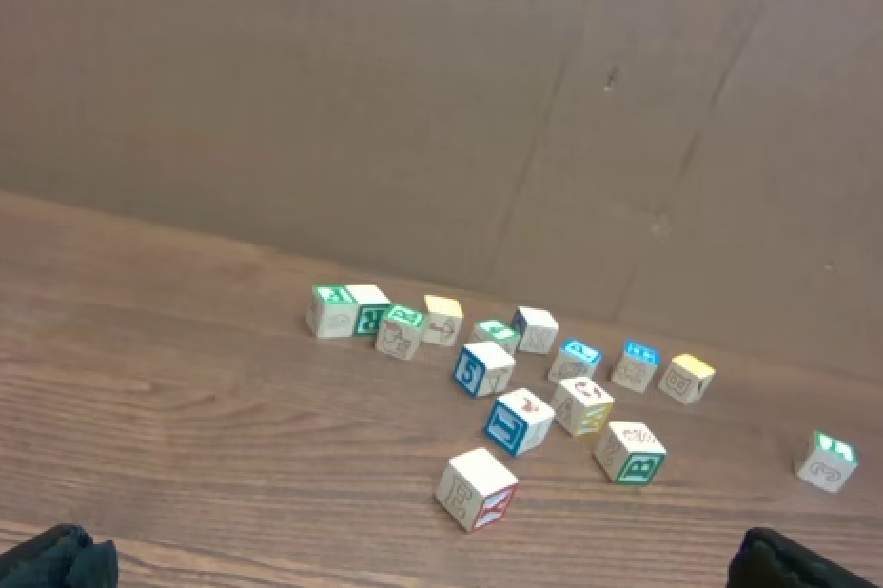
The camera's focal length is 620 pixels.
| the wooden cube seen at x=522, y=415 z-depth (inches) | 16 |
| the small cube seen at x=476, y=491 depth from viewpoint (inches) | 13 |
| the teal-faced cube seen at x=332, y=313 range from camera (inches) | 19 |
